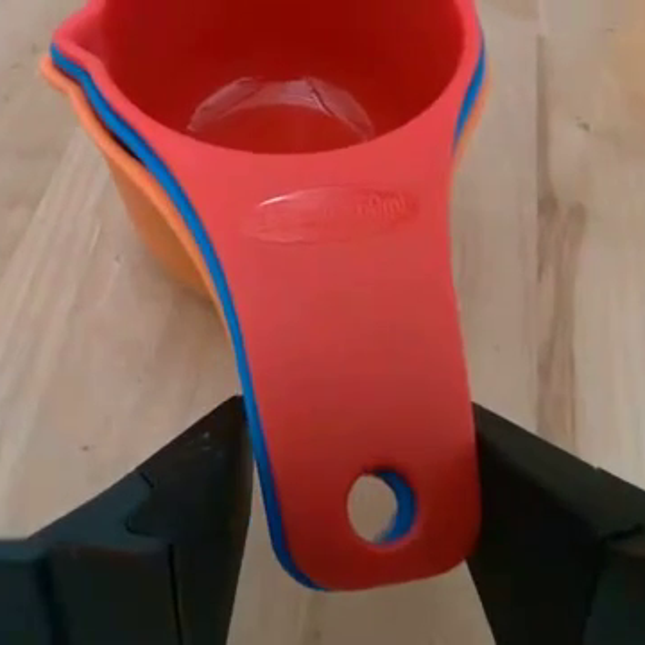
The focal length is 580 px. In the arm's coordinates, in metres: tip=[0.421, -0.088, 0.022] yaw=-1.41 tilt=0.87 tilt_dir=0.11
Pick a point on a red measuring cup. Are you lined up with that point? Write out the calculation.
Red measuring cup: at (283, 104)
Where the gripper would land, going straight down: (339, 429)
Gap right in the image ≈ -0.011 m
Gap up in the image ≈ 0.091 m
Image right, in the arm's axes = (cos(yaw), sin(yaw)) = (cos(-1.41), sin(-1.41)) = (0.160, -0.987)
Image up, in the arm's axes = (-sin(yaw), cos(yaw)) = (0.987, 0.160)
Move = gap right × image right + gap up × image up = -0.011 × (0.160, -0.987) + 0.091 × (0.987, 0.160) = (0.088, 0.025) m
Target = tip + move = (0.421, -0.088) + (0.088, 0.025) = (0.509, -0.063) m
Distance to move = √(0.088² + 0.025²) = 0.091 m
Lined up (within 0.02 m)? 0.091 ≥ 0.02, so no
